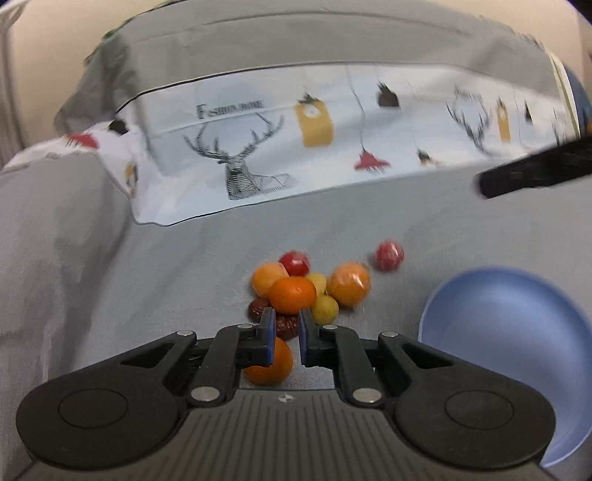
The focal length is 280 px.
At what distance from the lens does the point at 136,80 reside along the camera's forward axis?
1.326 feet

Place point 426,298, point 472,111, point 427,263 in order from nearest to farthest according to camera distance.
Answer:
point 426,298 → point 427,263 → point 472,111

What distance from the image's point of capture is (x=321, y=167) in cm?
49.8

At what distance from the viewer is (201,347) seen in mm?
93

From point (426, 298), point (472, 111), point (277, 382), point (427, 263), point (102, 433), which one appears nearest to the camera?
point (102, 433)

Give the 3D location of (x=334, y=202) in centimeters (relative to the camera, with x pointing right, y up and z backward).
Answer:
(7.0, 7.1, -41.8)

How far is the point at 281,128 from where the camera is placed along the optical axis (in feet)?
1.619

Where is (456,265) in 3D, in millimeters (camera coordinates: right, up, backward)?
(199, -21, -283)

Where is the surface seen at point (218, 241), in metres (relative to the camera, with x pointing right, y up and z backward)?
(-0.095, 0.009, -0.366)

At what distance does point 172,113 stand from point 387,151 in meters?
0.439

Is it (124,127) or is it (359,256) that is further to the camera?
(124,127)

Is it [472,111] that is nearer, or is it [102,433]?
[102,433]

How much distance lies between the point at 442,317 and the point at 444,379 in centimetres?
18.9

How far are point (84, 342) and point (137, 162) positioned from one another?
1.131 feet

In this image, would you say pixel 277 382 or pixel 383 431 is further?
pixel 277 382

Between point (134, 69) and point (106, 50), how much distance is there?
0.458 ft

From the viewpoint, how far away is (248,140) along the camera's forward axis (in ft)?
1.634

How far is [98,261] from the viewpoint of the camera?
0.862 feet

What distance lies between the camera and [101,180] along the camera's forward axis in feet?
1.016

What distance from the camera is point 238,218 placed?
0.411 meters

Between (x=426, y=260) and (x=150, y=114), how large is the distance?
0.533 meters

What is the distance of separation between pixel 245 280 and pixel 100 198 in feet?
0.728

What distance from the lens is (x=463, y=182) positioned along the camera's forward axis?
0.435 metres
